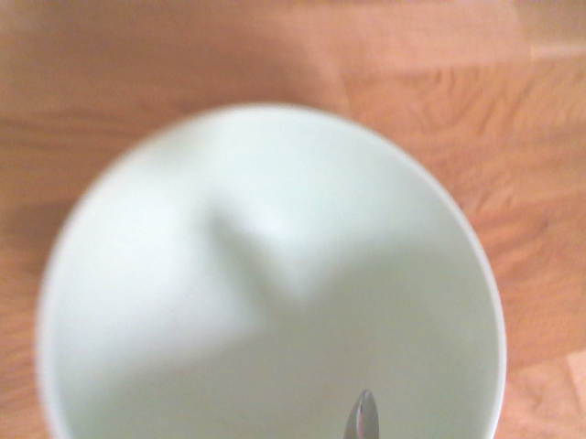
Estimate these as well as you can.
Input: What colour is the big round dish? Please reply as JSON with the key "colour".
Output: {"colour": "white"}
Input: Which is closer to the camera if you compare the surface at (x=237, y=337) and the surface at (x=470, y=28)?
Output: the surface at (x=237, y=337)
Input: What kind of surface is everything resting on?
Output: A wooden surface
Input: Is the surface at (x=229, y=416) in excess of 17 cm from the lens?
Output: yes
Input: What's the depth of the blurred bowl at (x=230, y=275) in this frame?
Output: roughly 32.3 cm
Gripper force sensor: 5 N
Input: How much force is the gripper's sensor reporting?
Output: 5 N
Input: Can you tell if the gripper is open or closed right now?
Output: Can't tell; only one tip shows
